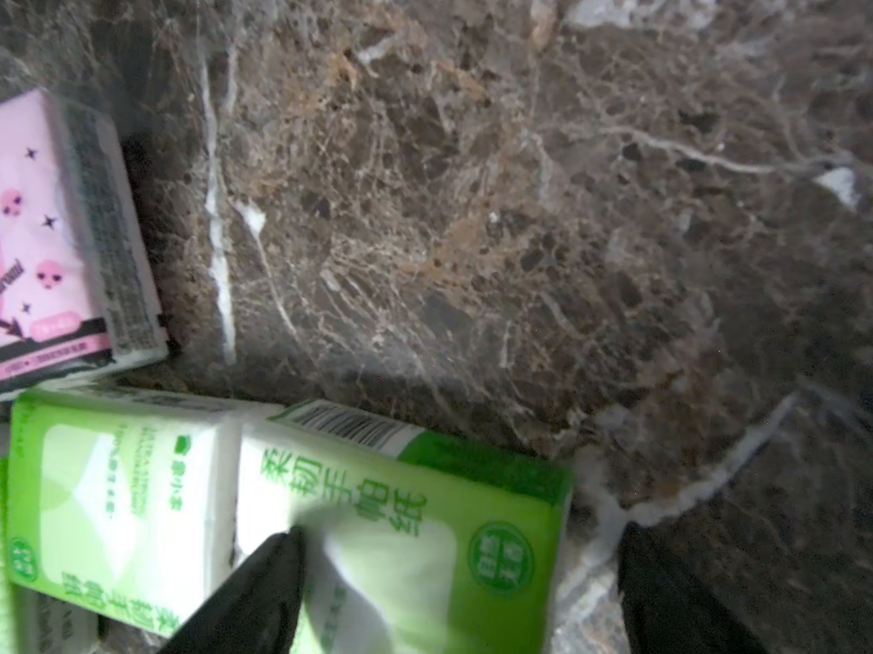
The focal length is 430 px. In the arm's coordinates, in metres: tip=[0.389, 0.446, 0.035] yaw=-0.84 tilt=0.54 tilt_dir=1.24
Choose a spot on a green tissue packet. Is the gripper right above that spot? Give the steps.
Green tissue packet: at (430, 517)
Where the gripper would land: (458, 548)
Error right in the picture ≈ -0.003 m
Error up in the picture ≈ 0.010 m
Picture right, in the arm's axes = (cos(yaw), sin(yaw)) = (cos(-0.84), sin(-0.84)) = (0.667, -0.745)
Picture up, in the arm's axes = (-sin(yaw), cos(yaw)) = (0.745, 0.667)
Move = error right × picture right + error up × picture up = -0.003 × (0.667, -0.745) + 0.010 × (0.745, 0.667) = (0.005, 0.009) m
Target = tip + move = (0.389, 0.446) + (0.005, 0.009) = (0.394, 0.455) m
Length of the move = √(0.005² + 0.009²) = 0.010 m
Lined up (within 0.02 m)? 0.010 < 0.02, so yes
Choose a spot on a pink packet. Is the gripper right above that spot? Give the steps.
Pink packet: at (47, 308)
Where the gripper would land: (458, 548)
Error right in the picture ≈ -0.111 m
Error up in the picture ≈ 0.048 m
Picture right, in the arm's axes = (cos(yaw), sin(yaw)) = (cos(-0.84), sin(-0.84)) = (0.667, -0.745)
Picture up, in the arm's axes = (-sin(yaw), cos(yaw)) = (0.745, 0.667)
Move = error right × picture right + error up × picture up = -0.111 × (0.667, -0.745) + 0.048 × (0.745, 0.667) = (-0.038, 0.115) m
Target = tip + move = (0.389, 0.446) + (-0.038, 0.115) = (0.351, 0.561) m
Length of the move = √((-0.038)² + 0.115²) = 0.121 m
Lined up (within 0.02 m)? 0.121 ≥ 0.02, so no
